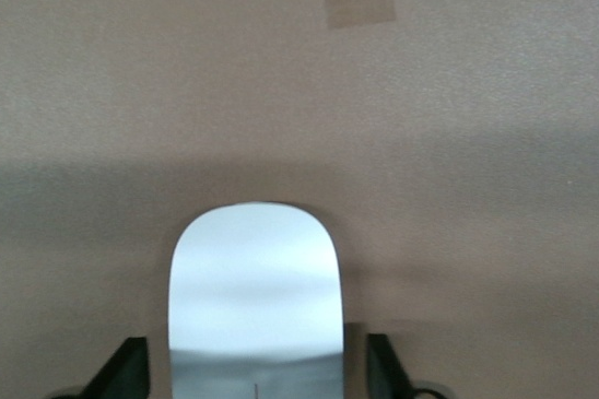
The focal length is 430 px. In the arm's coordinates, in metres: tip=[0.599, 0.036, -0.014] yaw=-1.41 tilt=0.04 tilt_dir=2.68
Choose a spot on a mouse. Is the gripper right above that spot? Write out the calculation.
Mouse: at (256, 294)
Spot straight below the gripper: (258, 348)
Error right in the picture ~ 0.002 m
Error up in the picture ~ 0.029 m
Picture right, in the arm's axes = (cos(yaw), sin(yaw)) = (cos(-1.41), sin(-1.41)) = (0.160, -0.987)
Picture up, in the arm's axes = (-sin(yaw), cos(yaw)) = (0.987, 0.160)
Move = error right * picture right + error up * picture up = 0.002 * (0.160, -0.987) + 0.029 * (0.987, 0.160) = (0.029, 0.003) m
New position = tip + move = (0.599, 0.036) + (0.029, 0.003) = (0.628, 0.039) m
Length of the move = sqrt(0.029**2 + 0.003**2) = 0.029 m
Lined up (within 0.02 m)? 0.029 >= 0.02, so no
